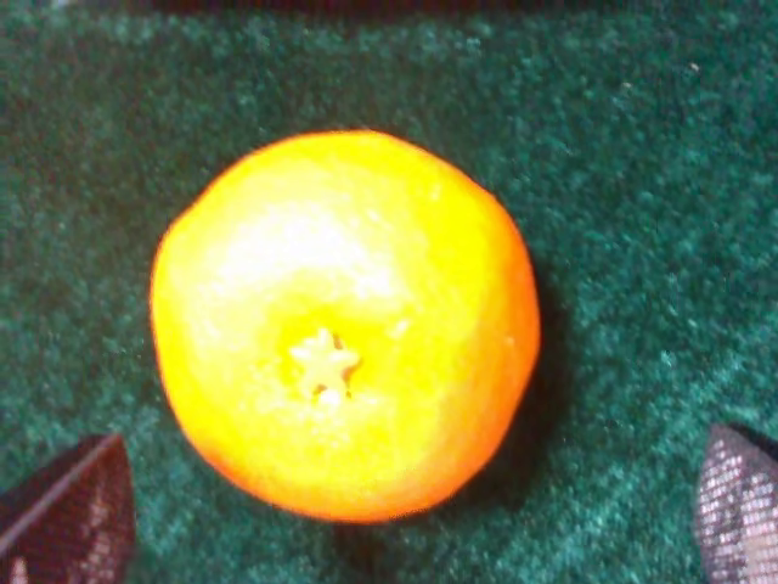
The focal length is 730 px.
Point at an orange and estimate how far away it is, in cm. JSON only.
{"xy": [347, 319], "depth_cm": 12.0}
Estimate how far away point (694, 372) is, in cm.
16.7
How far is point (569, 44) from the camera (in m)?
0.162
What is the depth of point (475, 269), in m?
0.124
